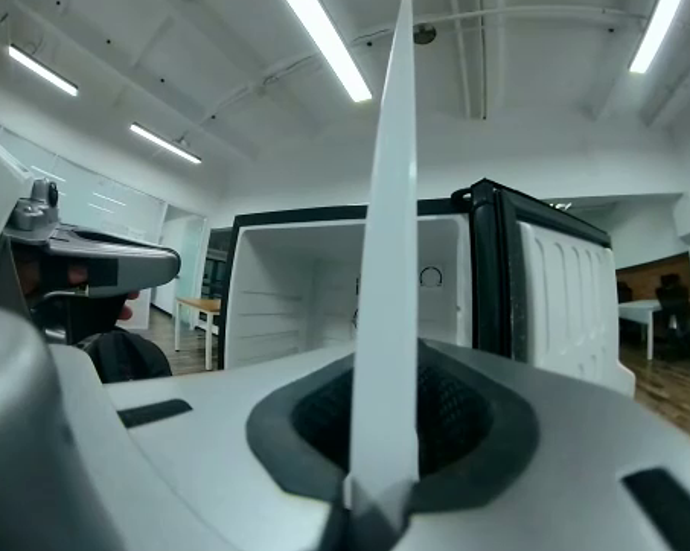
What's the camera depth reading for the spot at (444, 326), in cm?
41.7 cm

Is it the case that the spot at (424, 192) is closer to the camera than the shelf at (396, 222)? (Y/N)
N

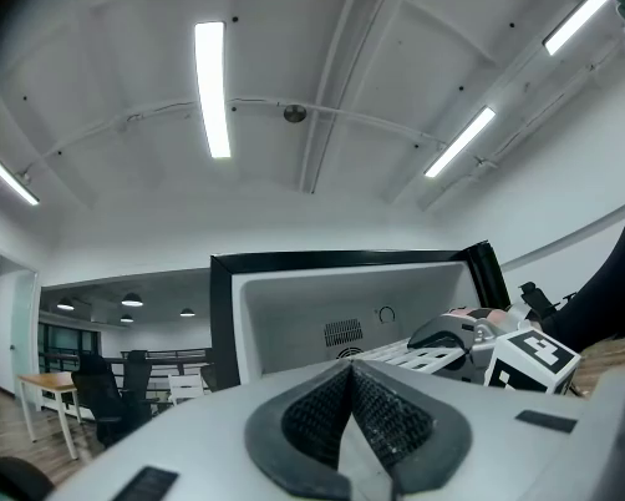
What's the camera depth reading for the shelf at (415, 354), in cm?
19.2 cm

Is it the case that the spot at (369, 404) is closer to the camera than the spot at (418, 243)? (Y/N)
Y

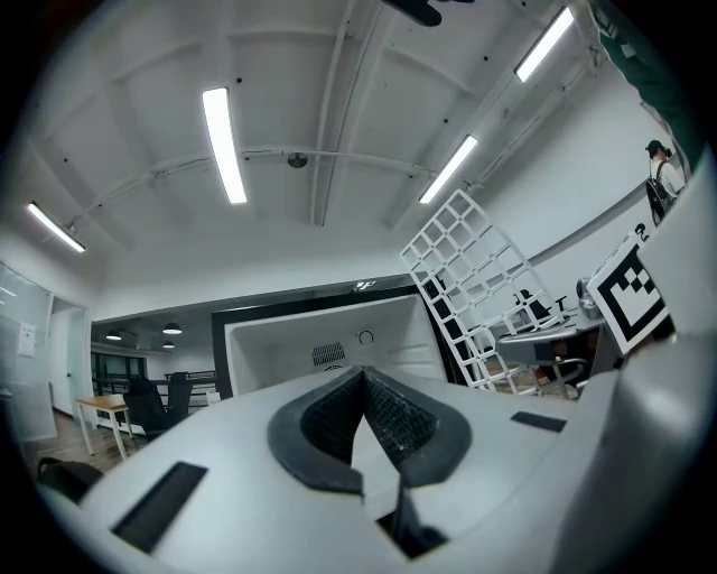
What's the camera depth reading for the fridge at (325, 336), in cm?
45.7 cm

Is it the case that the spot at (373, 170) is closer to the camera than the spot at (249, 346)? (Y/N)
N

